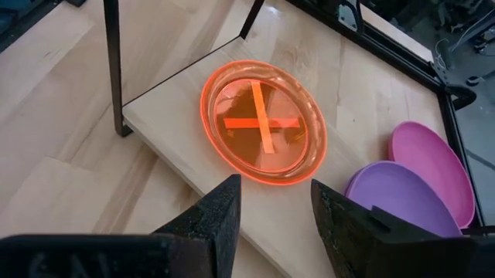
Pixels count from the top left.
Q1. Does the translucent orange plate at column 264, row 122 stretch wider than 10 inches? True or false?
A1. False.

Q2. Estimate, in the real 3D scene, the distance from the translucent orange plate at column 264, row 122 to the purple plate at column 387, row 188. Give it in inches.
A2. 6.9

Q3. In this picture, how far from the camera is the translucent orange plate at column 264, row 122? Give it in inches.
A3. 11.5

Q4. What depth would a depth sensor at the camera report for the purple plate at column 387, row 188? Give it in inches.
A4. 12.3

